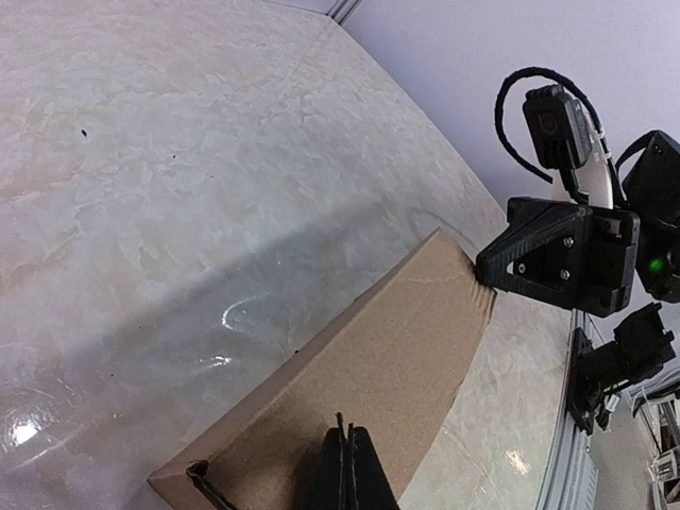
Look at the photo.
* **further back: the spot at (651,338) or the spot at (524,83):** The spot at (524,83).
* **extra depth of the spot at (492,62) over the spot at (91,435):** 44 centimetres.
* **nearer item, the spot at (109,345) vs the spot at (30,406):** The spot at (30,406).
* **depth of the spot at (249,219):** 25 centimetres.
